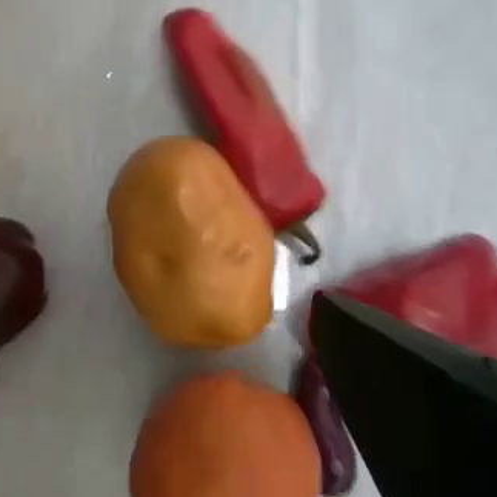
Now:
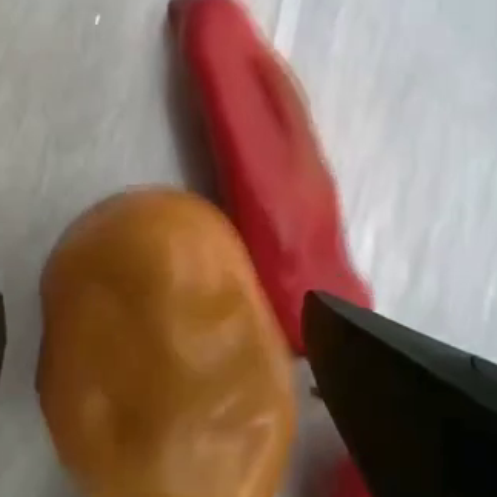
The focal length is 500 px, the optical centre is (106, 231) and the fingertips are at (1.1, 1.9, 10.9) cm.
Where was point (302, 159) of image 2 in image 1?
[261, 109]
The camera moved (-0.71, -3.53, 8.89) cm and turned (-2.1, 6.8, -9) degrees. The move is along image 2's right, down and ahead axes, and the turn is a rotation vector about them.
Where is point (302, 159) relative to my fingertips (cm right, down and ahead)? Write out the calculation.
Same point in image 1: (261, 109)
Lens distortion: small
With the camera's turn undone = (261, 109) rotated by (2.1, -6.8, 9) degrees = (217, 114)
Parallax in x = 217 - 302 = -85 px
Pixels from centre = 217 - 106 = 111 px
Depth = (focal length * move right - pixels from centre * move ahead) / parallax = (500 * (-0.71) - 111 * 8.89) / (-85) = (-355 - 986.79) / (-85) = -1341.79 / (-85) = 15.8 cm
Right of the camera = (x - centre x) * depth / focal length = (302 - 106) * 15.8 / 500 = 6.2 cm
Down from the camera = (y - centre y) * depth / focal length = (159 - 231) * 15.8 / 500 = -2.3 cm
From the fingertips = (right, down, depth) - fingertips = (6.2, -2.3, 15.8) - (1.1, 1.9, 10.9) = (5.1, -4.2, 4.9) cm
Between the fingers? no
